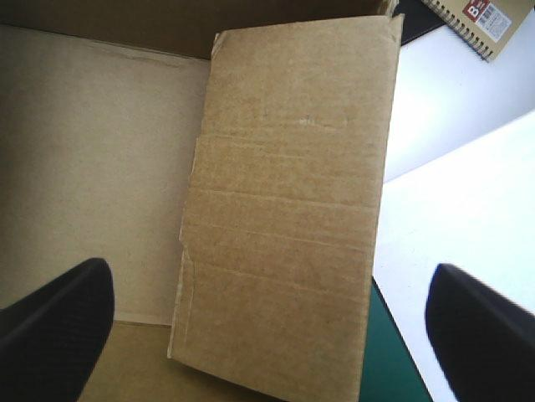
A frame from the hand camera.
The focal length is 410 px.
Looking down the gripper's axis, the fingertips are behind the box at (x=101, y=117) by 0.160 metres.
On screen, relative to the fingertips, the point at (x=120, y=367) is lower.
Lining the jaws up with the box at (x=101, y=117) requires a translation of 0.108 metres to the left and 0.017 metres up.
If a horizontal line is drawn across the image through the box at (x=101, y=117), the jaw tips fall below it.
